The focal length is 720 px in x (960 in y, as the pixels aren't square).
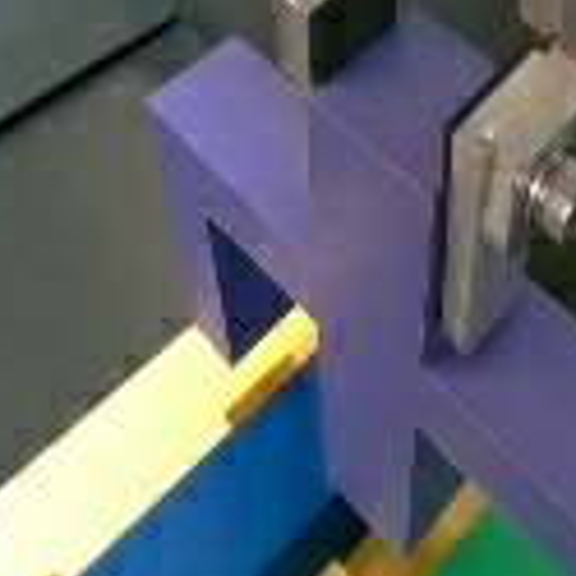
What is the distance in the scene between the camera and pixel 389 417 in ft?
0.540

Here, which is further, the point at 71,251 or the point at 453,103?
the point at 71,251

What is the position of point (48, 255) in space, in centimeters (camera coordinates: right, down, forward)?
(-12.7, -1.2, 40.5)

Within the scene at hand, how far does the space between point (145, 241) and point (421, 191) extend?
298mm

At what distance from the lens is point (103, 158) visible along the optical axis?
0.444 m

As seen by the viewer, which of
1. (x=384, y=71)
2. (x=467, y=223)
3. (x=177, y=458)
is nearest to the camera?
(x=467, y=223)

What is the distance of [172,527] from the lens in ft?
0.709

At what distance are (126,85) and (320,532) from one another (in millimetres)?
323

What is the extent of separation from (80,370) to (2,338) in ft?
0.154

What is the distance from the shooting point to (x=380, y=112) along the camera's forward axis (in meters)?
0.135

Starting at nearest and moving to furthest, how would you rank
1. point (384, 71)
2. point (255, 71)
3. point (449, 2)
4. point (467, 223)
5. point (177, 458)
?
point (467, 223) < point (384, 71) < point (255, 71) < point (177, 458) < point (449, 2)

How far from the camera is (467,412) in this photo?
13.8 cm

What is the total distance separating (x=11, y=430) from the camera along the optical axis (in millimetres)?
345

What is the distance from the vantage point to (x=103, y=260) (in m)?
0.399

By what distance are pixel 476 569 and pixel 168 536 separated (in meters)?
0.091

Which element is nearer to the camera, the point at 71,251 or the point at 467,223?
the point at 467,223

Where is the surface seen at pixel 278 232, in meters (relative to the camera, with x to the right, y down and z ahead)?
(-0.002, -0.009, 0.169)

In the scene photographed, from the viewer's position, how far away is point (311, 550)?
0.221 m

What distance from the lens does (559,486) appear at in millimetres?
127

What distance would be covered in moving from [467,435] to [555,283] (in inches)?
7.92

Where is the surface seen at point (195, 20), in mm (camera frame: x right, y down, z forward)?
(-59, -131, 500)

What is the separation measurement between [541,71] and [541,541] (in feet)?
0.224

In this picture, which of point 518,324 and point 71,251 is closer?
point 518,324
